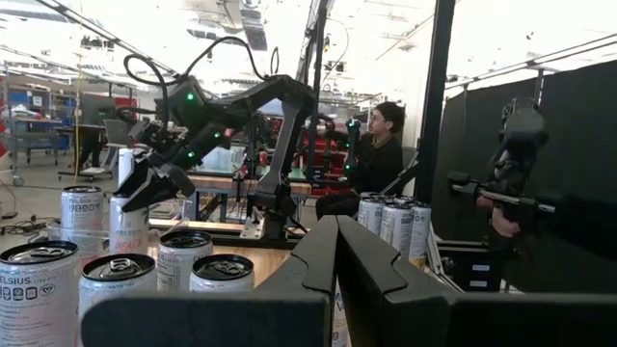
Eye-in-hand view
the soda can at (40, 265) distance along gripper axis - 12.4 centimeters
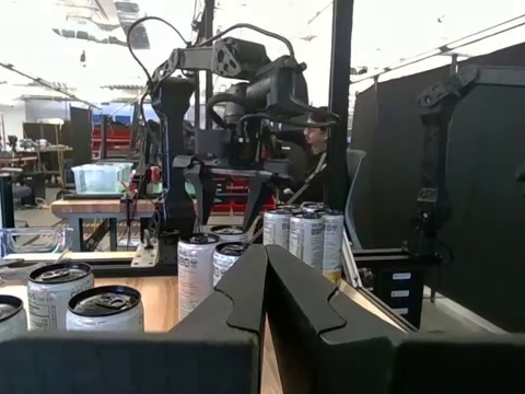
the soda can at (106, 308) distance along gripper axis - 13.0 centimeters
